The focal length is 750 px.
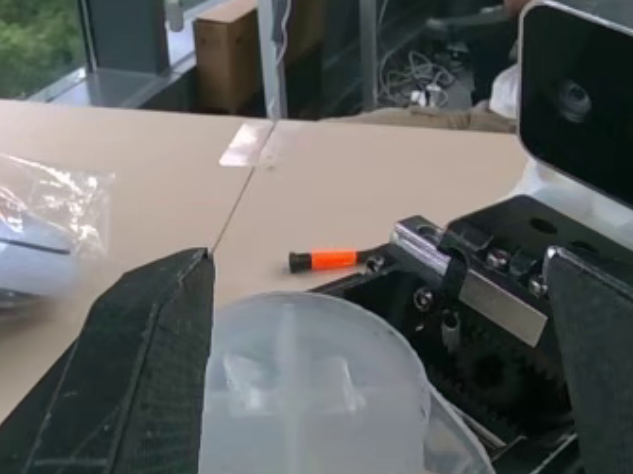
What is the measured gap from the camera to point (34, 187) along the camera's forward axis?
43.3 centimetres

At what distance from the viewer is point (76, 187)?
1.463ft

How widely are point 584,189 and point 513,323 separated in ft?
0.110

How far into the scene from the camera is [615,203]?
150mm

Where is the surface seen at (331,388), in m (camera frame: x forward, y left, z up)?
(0.112, -0.002, -0.023)

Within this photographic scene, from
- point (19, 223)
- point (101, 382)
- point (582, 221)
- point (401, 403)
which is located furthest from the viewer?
point (19, 223)

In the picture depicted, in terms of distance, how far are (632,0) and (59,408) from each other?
0.104 m

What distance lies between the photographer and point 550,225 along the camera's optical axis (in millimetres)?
154

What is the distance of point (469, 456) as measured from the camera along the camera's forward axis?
11.9 centimetres

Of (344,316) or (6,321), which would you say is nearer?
(344,316)

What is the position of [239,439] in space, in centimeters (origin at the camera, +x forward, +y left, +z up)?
(10.7, 1.1, -2.9)

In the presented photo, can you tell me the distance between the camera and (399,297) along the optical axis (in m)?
0.158

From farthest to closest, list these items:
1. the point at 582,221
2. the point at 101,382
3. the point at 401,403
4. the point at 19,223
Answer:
the point at 19,223 → the point at 582,221 → the point at 401,403 → the point at 101,382

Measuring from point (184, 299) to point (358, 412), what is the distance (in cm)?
3.4

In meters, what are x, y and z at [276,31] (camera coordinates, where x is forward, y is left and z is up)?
(1.089, 0.058, 0.298)

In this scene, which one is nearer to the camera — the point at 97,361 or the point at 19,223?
the point at 97,361

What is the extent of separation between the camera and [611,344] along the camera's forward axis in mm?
85

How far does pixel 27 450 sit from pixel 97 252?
1.294 feet

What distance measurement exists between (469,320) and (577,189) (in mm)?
35

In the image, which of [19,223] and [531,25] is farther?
[19,223]

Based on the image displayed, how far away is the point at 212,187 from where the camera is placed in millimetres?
580

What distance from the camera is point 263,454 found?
10.5 cm

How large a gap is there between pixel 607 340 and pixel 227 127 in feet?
2.023
